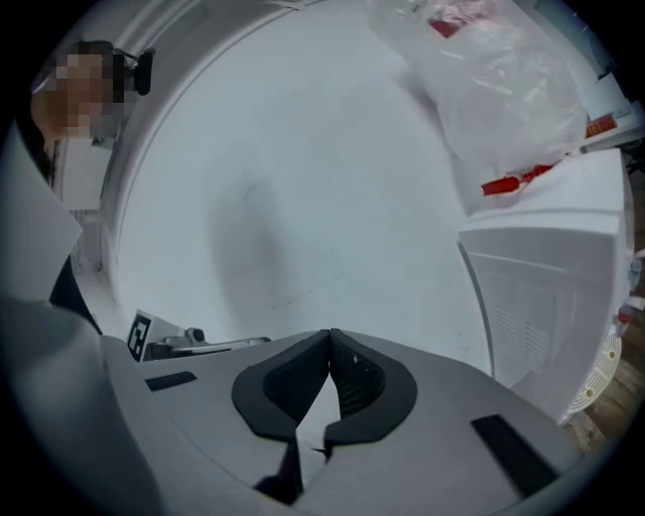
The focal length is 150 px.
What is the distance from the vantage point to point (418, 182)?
10.54 inches

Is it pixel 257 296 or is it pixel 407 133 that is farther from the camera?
pixel 257 296

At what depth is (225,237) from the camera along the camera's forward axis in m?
0.379

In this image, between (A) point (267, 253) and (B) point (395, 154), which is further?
(A) point (267, 253)

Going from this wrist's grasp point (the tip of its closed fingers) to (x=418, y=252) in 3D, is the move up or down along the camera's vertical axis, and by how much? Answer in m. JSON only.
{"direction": "up", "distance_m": 0.062}

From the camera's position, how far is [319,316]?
354 mm

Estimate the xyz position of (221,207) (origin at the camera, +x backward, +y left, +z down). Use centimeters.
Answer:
(-36.8, 29.6, -14.0)

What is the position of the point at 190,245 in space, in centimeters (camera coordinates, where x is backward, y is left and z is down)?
(-41.7, 45.9, -3.9)

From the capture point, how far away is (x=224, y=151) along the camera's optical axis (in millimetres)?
343

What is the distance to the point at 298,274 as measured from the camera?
0.350m

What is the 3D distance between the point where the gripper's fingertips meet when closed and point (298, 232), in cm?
25.9

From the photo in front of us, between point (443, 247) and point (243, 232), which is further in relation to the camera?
point (243, 232)

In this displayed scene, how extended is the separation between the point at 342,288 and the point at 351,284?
22mm

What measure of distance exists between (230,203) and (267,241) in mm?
160

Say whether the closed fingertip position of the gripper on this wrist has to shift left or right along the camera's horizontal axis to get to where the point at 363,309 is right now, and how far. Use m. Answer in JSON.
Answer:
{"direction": "right", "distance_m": 0.091}

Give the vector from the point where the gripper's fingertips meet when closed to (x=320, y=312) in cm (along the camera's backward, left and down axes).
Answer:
(-24.6, 0.6, 8.1)

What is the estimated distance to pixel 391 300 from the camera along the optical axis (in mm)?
315

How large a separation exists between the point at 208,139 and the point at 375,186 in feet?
1.793

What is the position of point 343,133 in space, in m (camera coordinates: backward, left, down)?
(-0.283, -0.037, -0.274)

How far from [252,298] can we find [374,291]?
31.8 cm

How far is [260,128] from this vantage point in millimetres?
314

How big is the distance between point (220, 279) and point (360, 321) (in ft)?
1.362

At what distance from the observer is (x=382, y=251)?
12.01 inches

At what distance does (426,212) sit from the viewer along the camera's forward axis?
0.273 m

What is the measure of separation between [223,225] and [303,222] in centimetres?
24.3
